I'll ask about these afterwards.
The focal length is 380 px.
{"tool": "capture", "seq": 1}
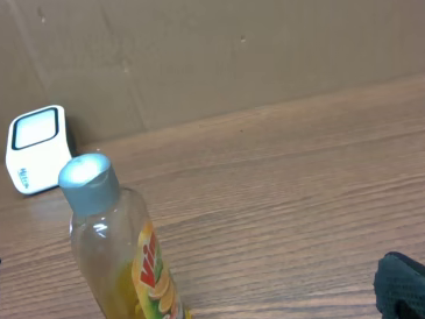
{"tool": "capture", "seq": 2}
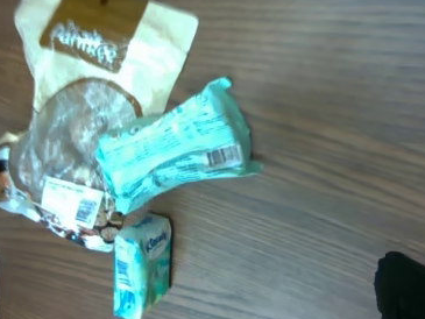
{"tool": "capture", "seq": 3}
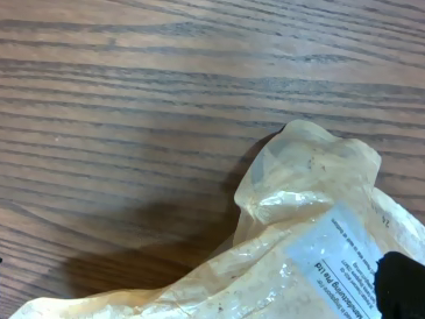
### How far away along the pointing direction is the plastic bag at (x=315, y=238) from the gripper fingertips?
4.8 cm

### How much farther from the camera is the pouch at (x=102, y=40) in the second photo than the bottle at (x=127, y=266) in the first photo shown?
7.2 cm

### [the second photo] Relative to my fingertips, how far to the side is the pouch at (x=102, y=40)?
7.5 cm left

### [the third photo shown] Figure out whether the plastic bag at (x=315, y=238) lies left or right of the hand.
right

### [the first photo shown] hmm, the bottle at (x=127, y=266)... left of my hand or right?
left

